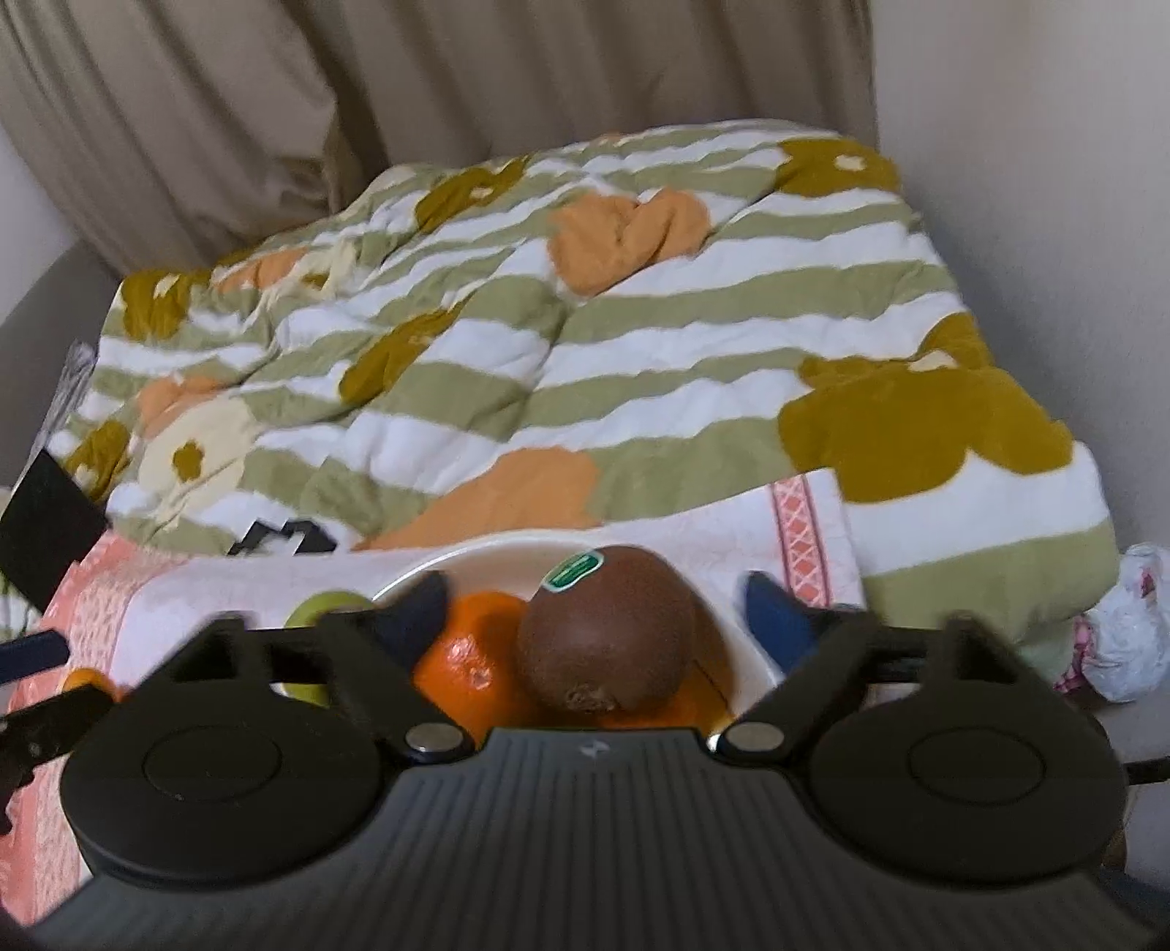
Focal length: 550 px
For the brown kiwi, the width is 5 centimetres.
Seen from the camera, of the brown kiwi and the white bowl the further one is the white bowl.
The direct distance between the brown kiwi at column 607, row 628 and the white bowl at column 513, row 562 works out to 8 centimetres.
